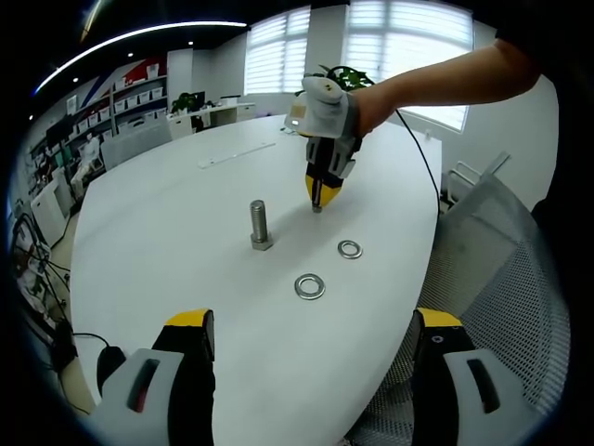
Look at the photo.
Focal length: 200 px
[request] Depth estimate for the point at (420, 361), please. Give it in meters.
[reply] 0.063 meters
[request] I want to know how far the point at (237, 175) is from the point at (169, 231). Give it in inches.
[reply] 9.1 inches
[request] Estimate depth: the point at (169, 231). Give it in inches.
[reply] 11.0 inches
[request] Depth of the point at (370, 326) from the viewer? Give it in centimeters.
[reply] 18.6 centimeters
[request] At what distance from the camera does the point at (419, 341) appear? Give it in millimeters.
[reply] 74 millimeters
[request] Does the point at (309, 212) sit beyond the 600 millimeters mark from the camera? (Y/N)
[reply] N
